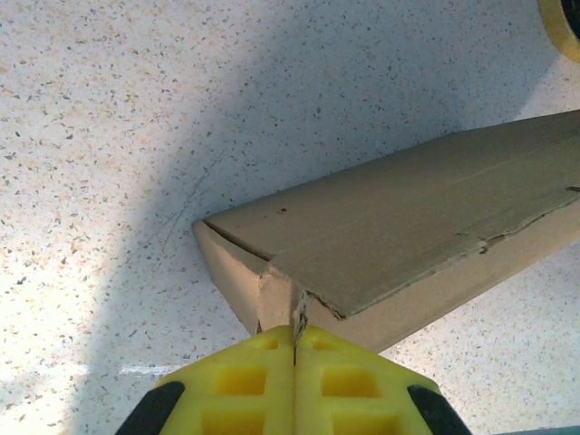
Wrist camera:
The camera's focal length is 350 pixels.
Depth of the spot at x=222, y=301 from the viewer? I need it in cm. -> around 27.3 cm
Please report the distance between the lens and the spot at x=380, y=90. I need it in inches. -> around 12.6 in
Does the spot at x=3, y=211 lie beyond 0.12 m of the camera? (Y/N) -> Y
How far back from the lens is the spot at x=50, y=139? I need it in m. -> around 0.227 m
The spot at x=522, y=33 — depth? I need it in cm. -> around 38.5 cm
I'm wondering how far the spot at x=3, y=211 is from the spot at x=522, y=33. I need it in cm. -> around 50.8 cm
